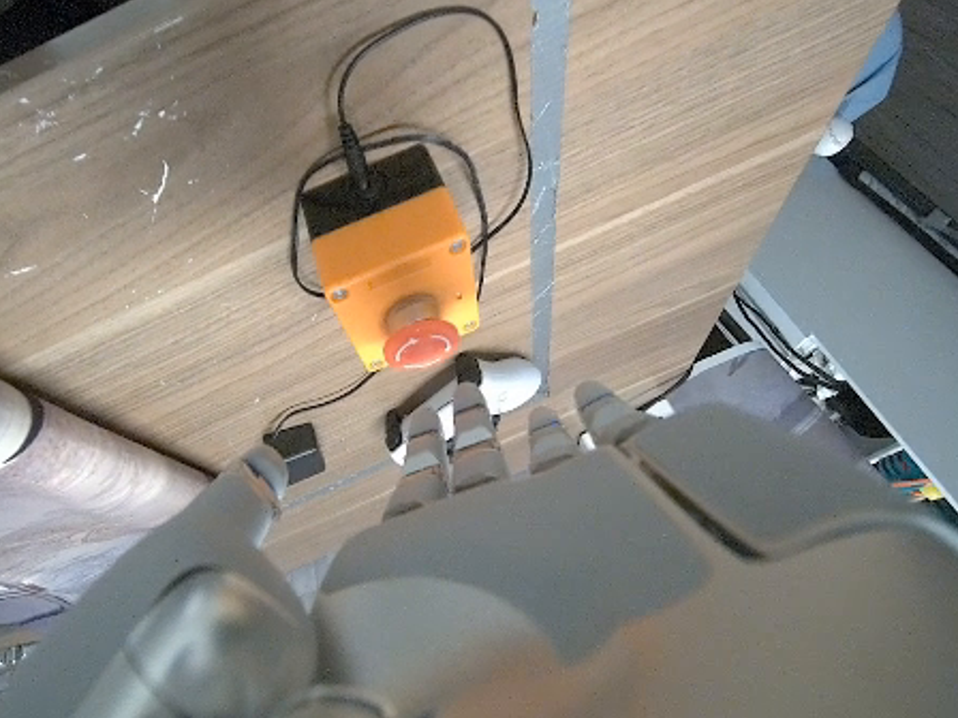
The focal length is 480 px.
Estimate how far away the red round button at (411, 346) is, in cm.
23.0
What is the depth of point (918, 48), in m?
1.14
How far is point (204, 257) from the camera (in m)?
0.26
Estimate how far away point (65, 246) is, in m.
0.23
